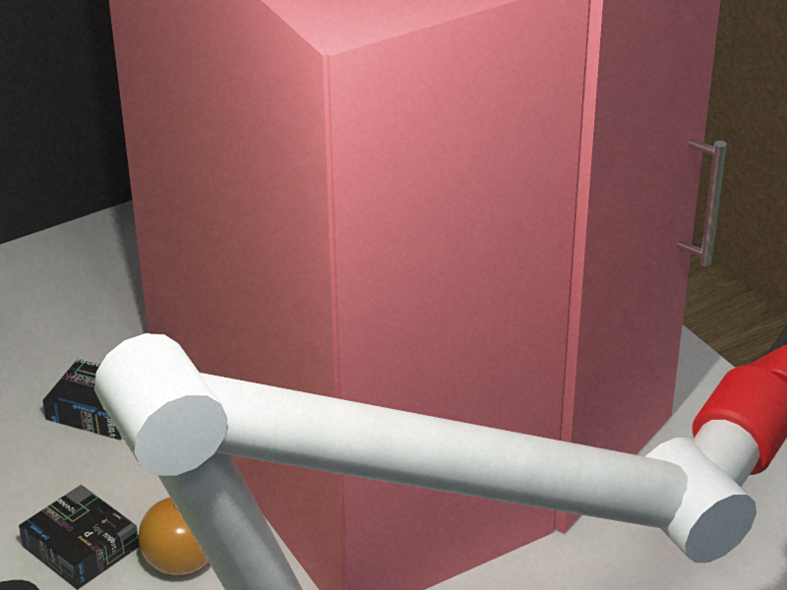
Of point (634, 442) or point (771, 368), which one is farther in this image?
point (634, 442)

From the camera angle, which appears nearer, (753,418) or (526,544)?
(753,418)

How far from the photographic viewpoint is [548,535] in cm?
172.8

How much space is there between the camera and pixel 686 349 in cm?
195.4

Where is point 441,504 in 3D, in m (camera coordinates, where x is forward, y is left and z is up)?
(1.617, -0.044, -0.192)

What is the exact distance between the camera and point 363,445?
1278 mm

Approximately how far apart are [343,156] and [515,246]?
21.6 centimetres

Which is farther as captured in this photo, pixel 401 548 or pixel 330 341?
pixel 401 548

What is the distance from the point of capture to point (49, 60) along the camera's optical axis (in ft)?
6.64

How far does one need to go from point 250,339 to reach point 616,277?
13.30 inches

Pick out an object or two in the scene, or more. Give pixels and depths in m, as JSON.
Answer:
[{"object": "box", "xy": [79, 536], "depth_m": 1.689}]

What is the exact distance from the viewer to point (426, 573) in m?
1.66

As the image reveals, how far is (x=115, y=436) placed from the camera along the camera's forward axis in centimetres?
184.0

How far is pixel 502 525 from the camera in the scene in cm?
168.1

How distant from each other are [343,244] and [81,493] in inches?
19.82

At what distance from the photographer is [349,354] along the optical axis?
4.754ft

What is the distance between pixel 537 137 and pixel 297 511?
452 mm

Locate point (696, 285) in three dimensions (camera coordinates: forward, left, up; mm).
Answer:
(3448, -592, 18)
